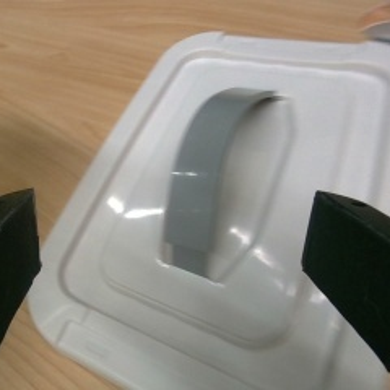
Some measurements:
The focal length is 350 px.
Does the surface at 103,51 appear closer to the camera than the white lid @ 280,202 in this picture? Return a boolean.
False
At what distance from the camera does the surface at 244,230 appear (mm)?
194 mm
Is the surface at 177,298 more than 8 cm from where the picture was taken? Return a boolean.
True
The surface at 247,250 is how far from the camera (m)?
0.189 m
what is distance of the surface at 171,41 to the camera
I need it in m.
0.293 m
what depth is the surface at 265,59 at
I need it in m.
0.251 m
